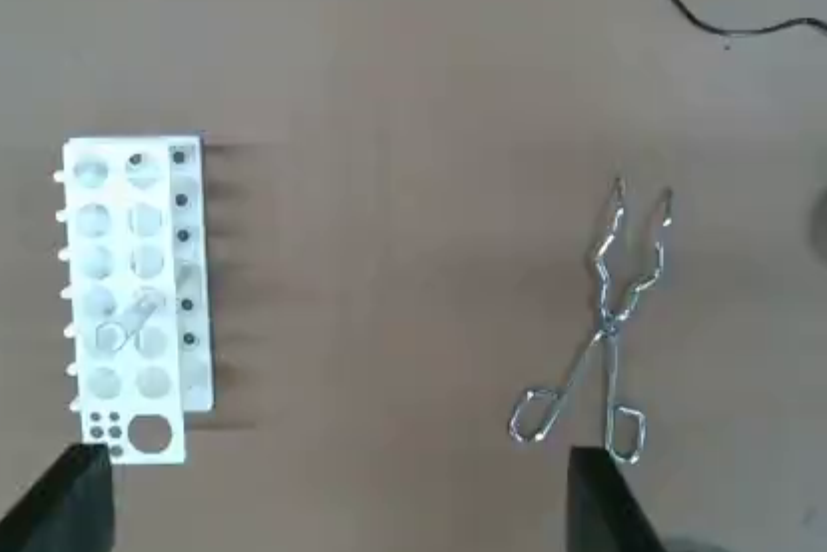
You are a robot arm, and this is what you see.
L/R offset to the test tube @ [114, 333]: 0.180 meters left
